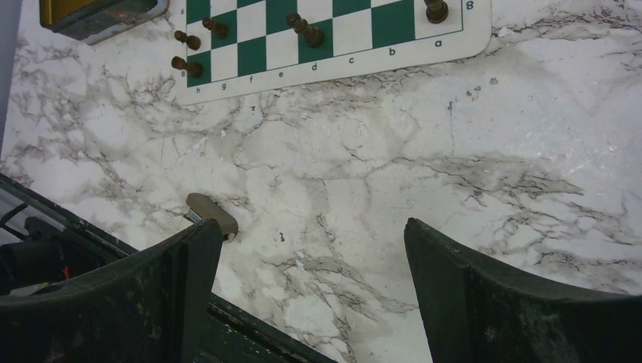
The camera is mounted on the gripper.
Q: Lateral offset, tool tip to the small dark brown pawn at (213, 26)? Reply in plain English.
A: The left-right offset of the small dark brown pawn at (213, 26) with respect to the end effector is 4.3 inches to the left.
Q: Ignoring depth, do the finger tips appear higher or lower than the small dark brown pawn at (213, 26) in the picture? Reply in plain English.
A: The finger tips are lower in the picture.
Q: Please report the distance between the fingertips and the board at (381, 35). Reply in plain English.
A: Right now, the board is 8.2 inches from the gripper tips.
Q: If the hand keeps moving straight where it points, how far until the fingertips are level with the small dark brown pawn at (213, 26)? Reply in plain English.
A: Along the gripper's pointing direction, the small dark brown pawn at (213, 26) lies ahead of the fingertips by 10.6 inches.
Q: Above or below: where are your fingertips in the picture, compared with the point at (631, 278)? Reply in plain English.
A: The fingertips appear above the point at (631, 278) in the picture.
